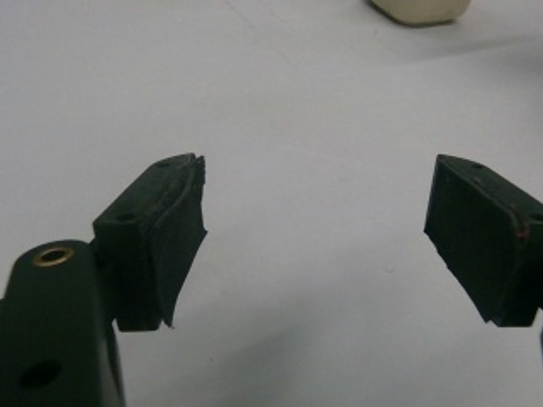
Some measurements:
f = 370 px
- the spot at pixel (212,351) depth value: 13 cm.
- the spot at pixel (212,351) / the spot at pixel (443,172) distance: 9 cm.
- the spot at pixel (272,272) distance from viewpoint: 15 cm.
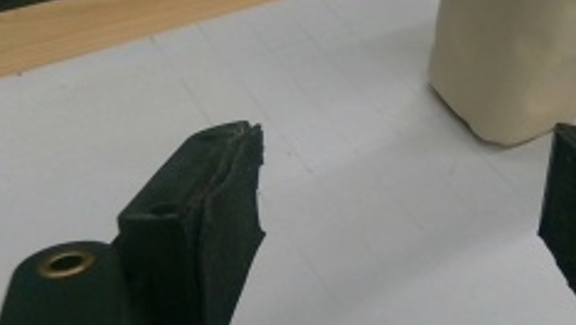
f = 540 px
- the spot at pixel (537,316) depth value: 23 cm.
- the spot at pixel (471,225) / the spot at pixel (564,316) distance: 6 cm.
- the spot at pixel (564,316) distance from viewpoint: 23 cm.
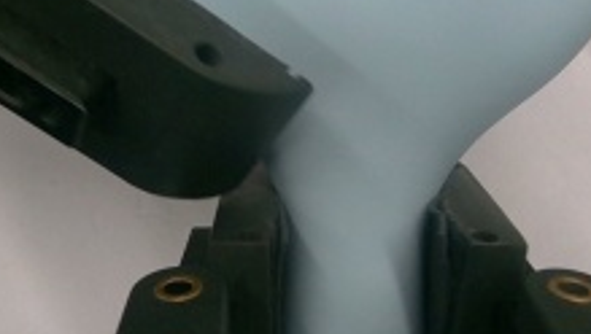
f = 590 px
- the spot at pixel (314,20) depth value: 7 cm.
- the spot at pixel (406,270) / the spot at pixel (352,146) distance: 2 cm.
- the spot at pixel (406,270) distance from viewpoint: 8 cm.
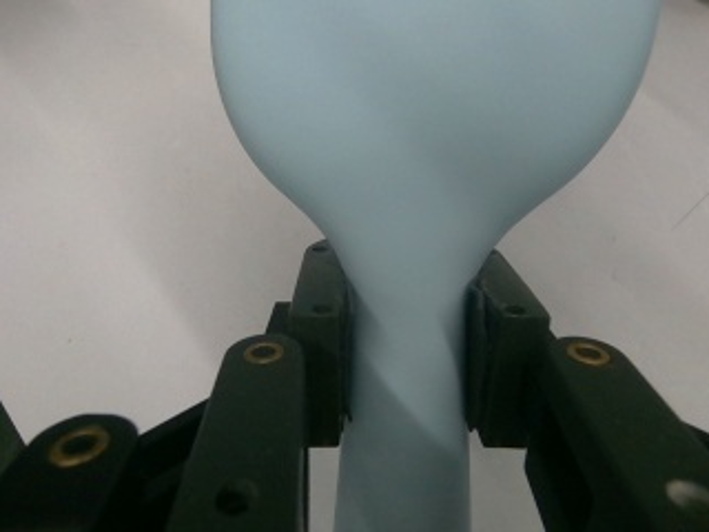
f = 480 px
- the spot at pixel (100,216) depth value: 18 cm.
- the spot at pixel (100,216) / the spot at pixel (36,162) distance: 4 cm.
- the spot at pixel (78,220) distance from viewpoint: 18 cm.
